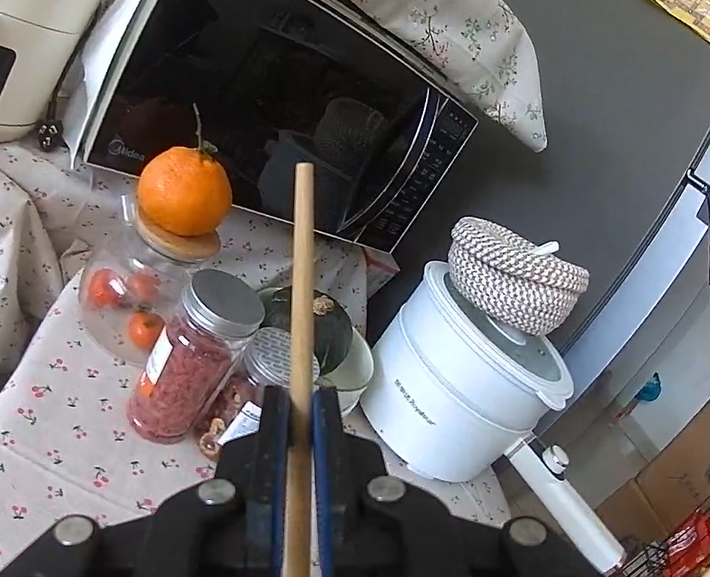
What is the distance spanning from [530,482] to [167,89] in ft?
1.86

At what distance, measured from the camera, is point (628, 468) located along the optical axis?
214.2cm

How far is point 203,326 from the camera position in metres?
0.28

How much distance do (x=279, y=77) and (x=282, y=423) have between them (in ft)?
1.35

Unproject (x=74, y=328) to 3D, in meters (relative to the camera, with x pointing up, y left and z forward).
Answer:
(-0.038, 0.259, 0.369)

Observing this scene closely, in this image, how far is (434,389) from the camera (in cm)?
46.4

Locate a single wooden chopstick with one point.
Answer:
[298, 413]

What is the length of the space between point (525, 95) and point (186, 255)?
0.48 m

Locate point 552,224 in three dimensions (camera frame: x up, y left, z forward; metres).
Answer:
(0.100, -0.319, 0.686)

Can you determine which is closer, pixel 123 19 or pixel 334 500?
pixel 334 500

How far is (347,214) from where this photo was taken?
597 millimetres

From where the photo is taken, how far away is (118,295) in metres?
0.37

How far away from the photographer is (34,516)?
0.716 ft

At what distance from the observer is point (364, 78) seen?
1.559 ft

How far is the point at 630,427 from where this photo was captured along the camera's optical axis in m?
2.34

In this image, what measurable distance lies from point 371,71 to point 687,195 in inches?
18.98

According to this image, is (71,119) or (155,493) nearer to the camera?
(155,493)

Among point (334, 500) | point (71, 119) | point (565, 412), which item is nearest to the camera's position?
point (334, 500)
